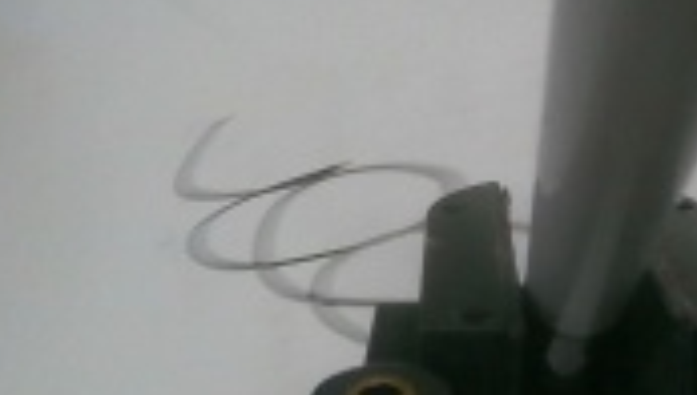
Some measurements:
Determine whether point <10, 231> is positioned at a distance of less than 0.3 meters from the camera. Yes.
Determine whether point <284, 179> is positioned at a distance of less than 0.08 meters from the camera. No.
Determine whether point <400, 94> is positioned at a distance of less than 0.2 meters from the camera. Yes.
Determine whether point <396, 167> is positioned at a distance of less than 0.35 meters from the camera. Yes.
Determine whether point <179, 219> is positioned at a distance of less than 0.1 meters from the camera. No.
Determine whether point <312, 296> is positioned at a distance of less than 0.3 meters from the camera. Yes.
